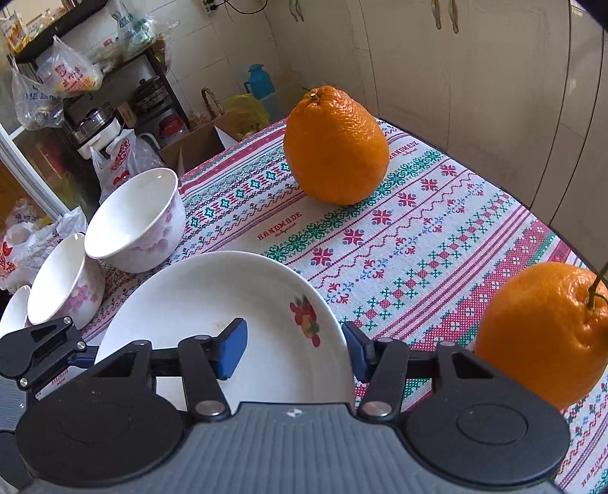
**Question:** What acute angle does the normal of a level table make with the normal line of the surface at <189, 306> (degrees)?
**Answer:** 32

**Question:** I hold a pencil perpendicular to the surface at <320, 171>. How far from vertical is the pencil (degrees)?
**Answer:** 82

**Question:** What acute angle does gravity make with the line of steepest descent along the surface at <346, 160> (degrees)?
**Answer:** 11

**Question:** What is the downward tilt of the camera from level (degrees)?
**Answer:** 51

